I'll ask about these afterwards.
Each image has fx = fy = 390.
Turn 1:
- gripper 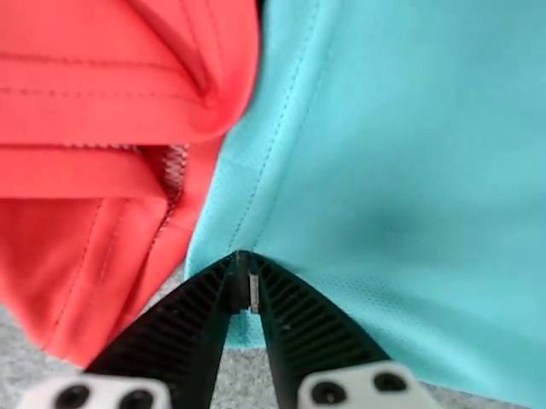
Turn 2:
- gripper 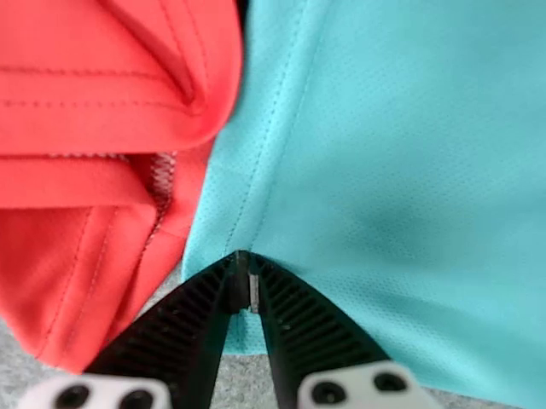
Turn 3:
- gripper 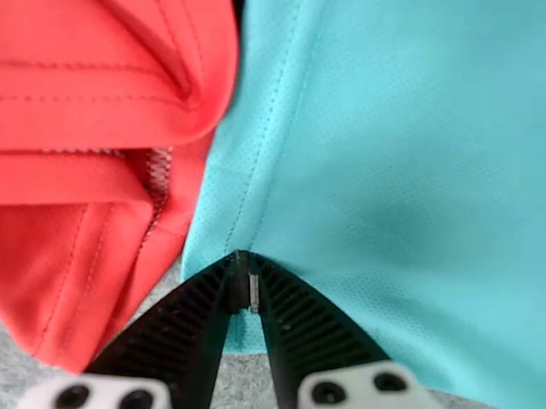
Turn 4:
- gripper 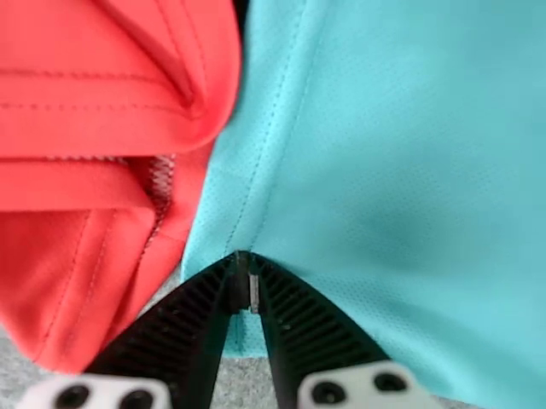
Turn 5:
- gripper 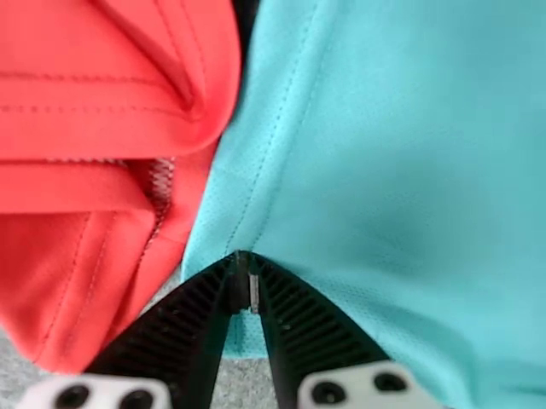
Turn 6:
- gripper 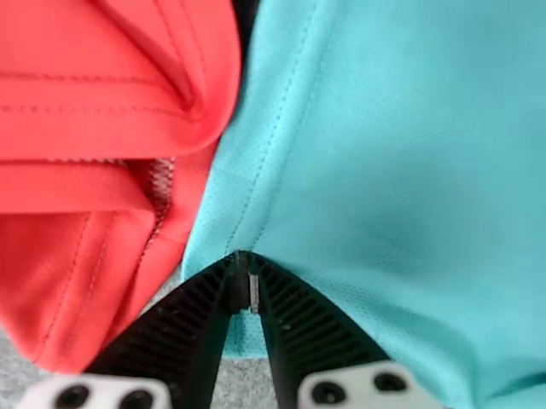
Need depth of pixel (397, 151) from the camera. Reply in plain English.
Somewhere near 108mm.
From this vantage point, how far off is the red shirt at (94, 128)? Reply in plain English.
84mm.
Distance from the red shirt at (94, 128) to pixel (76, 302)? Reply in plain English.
I get 52mm.
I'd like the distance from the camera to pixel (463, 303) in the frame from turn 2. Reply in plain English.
Approximately 129mm.
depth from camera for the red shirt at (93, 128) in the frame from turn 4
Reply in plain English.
Estimated at 84mm.
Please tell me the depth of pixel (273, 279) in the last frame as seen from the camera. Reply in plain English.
Estimated at 112mm.
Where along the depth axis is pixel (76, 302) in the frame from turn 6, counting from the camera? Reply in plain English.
108mm from the camera.
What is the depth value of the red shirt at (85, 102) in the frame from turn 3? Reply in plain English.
About 83mm.
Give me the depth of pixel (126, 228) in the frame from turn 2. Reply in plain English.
Somewhere near 104mm.
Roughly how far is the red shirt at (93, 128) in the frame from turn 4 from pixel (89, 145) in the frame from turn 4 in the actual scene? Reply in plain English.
Best guess: 4mm.
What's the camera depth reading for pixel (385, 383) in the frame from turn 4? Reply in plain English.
The depth is 78mm.
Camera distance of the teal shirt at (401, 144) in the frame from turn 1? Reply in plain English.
About 108mm.
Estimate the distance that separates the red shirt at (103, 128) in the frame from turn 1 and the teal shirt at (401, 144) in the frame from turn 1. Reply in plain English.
Straight line: 77mm.
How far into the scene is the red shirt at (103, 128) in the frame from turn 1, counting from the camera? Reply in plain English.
84mm from the camera.
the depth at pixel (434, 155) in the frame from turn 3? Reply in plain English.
I'd say 107mm.
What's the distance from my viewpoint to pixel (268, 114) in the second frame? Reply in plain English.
About 99mm from the camera.
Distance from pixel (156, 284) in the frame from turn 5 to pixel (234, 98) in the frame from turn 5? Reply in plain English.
Approximately 64mm.
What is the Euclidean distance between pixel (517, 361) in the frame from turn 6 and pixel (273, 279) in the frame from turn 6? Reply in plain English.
approx 97mm
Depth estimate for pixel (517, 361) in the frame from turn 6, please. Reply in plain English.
I'd estimate 137mm.
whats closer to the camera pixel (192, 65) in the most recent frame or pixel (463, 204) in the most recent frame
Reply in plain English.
Looks like pixel (192, 65) in the most recent frame.
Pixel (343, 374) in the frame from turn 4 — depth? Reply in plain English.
Estimated at 77mm.
